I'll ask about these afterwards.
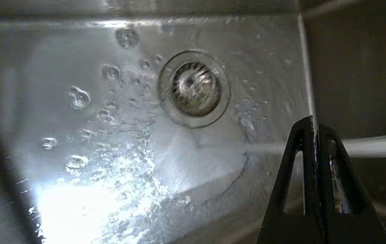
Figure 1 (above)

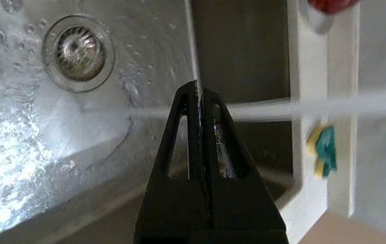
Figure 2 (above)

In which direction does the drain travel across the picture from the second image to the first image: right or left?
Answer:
Right
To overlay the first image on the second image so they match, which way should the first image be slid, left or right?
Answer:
Left
